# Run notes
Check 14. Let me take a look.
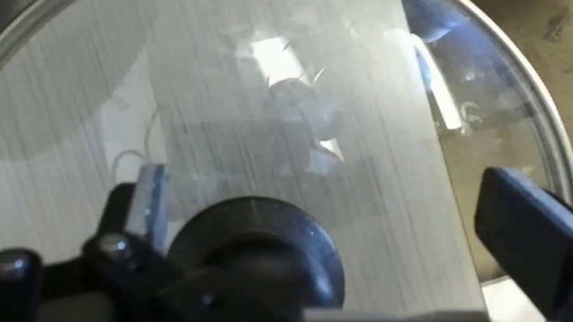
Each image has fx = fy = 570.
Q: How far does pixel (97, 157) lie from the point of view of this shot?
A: 21.3 centimetres, roughly.
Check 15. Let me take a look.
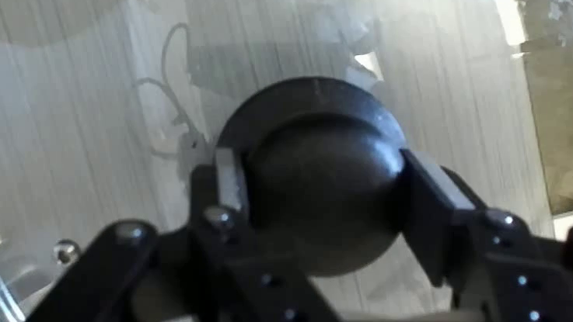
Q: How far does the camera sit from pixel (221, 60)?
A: That's 19.8 centimetres.
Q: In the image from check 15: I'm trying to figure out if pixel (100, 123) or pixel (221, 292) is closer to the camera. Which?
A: Looks like pixel (221, 292).
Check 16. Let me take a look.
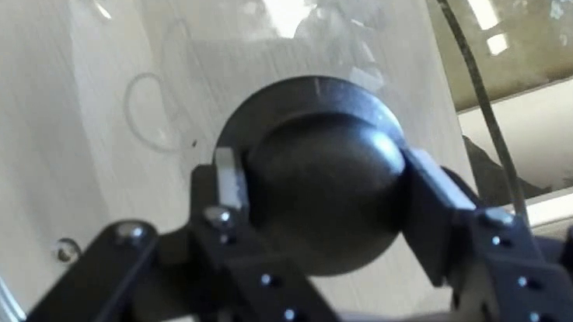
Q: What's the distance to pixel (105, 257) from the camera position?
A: Depth: 10.7 centimetres.
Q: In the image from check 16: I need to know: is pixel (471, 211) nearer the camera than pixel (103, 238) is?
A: no
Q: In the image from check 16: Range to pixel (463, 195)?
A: 14.6 centimetres, roughly.
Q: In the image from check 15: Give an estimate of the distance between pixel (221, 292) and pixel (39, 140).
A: Close to 12.4 centimetres.
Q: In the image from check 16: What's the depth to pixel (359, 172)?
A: Roughly 15.5 centimetres from the viewpoint.
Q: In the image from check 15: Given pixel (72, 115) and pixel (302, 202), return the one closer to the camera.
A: Pixel (302, 202), by the look of it.
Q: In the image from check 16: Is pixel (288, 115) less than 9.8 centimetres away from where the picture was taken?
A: no
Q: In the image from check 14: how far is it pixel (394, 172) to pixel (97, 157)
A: My estimate is 11.4 centimetres.
